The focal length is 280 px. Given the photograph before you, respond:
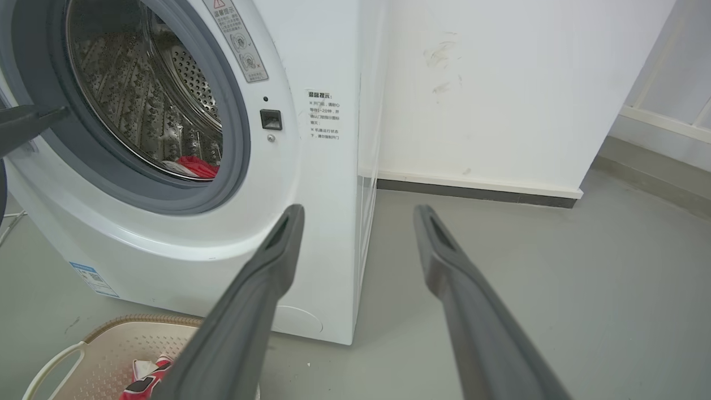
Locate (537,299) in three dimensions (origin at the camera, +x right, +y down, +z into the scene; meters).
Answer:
(0.437, 0.239, 0.667)

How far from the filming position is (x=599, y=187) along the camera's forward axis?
3.435 ft

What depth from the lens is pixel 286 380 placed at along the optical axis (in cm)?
52.5

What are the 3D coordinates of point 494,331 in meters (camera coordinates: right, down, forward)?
(0.032, 0.030, 0.064)

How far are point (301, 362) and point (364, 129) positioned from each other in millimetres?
481

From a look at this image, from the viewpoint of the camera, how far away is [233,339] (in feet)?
0.202

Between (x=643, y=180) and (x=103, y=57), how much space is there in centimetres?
166.1

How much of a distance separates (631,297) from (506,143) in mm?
508

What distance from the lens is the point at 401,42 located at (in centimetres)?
73.4

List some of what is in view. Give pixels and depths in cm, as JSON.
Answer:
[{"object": "dark skirting", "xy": [474, 190], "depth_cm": 95.9}, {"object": "basket", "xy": [107, 347], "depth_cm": 44.9}]

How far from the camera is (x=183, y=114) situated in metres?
0.716

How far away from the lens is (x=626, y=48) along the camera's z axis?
66.0 cm

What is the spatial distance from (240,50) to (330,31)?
0.098 meters

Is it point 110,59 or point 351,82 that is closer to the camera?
point 351,82

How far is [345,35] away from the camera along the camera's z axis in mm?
224

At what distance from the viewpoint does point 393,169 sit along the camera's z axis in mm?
970

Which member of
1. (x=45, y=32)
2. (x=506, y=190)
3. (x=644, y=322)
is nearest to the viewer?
(x=45, y=32)

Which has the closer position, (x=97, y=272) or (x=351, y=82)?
(x=351, y=82)
